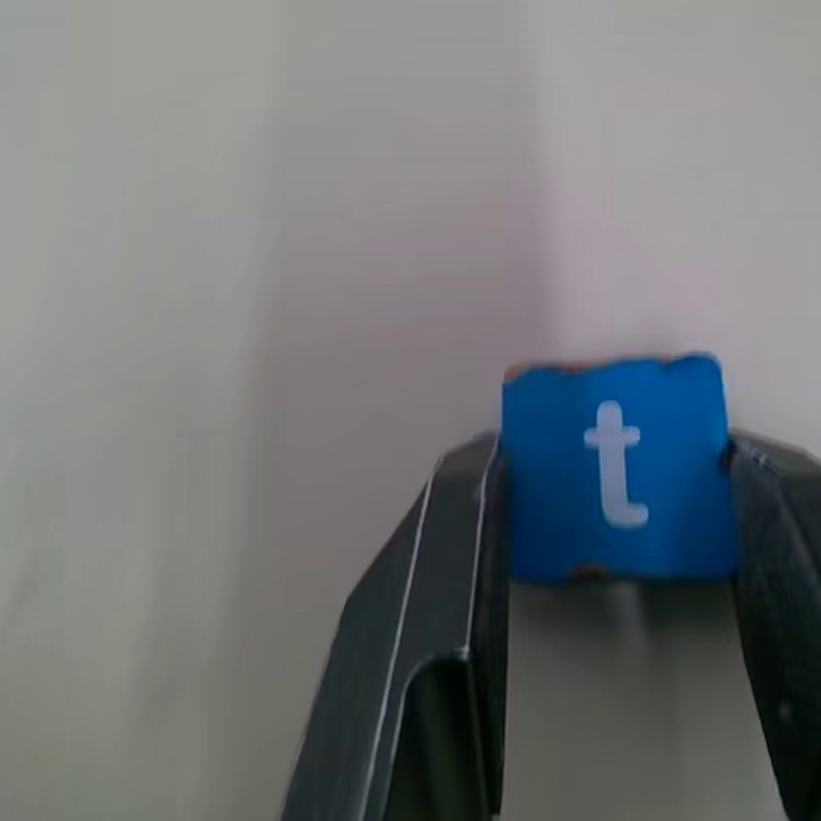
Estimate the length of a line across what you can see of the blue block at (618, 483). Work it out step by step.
Physical size ≈ 3.0 cm
Endpoints: (609, 363), (625, 574)
Size in pixels = sqrt((625 - 609)^2 + (574 - 363)^2) = 212 px
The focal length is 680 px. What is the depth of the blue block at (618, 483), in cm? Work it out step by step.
Distance = focal length * physical size / size in pixels = 680 * 3.0 / 212 = 9.6 cm
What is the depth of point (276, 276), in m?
0.120
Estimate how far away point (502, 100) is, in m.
0.126
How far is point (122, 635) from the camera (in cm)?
10.1
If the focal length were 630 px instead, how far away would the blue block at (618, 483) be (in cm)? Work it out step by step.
Distance = focal length * physical size / size in pixels = 630 * 3.0 / 212 = 8.9 cm
